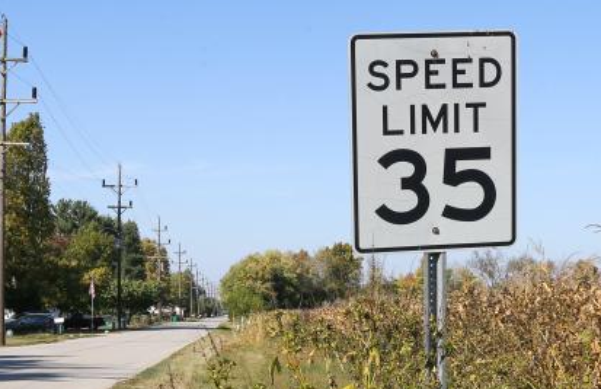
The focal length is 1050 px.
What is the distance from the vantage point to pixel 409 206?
4.67m

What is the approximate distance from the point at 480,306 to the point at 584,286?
6.26ft

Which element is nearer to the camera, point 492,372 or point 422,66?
point 422,66

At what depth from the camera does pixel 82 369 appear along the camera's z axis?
25.0 metres

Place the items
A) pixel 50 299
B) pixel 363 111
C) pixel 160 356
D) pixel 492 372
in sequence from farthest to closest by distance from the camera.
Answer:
pixel 50 299 → pixel 160 356 → pixel 492 372 → pixel 363 111

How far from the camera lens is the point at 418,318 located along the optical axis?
9.94 m

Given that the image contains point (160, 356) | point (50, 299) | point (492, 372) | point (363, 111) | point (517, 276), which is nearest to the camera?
point (363, 111)

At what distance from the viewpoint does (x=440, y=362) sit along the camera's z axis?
4.83 metres

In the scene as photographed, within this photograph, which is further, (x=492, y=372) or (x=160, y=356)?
(x=160, y=356)

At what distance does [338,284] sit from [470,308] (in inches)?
105

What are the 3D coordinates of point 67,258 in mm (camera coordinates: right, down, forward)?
(-16446, 4489, 73252)

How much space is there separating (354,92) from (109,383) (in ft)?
54.0

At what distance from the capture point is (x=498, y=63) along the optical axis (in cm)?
476

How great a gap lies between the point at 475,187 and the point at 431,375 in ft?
2.80

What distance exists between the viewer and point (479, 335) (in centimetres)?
1023

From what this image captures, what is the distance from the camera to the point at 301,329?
5118mm

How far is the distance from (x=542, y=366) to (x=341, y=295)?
4.75 metres

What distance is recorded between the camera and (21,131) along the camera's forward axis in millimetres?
66749

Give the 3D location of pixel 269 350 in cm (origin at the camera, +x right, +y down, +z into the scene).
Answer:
(-66, 338, 2275)

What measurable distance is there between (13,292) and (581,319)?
190 feet

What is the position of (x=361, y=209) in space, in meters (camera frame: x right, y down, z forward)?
(0.26, 0.07, 4.64)

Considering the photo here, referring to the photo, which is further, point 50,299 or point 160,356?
point 50,299

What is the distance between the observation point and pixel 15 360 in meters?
29.2
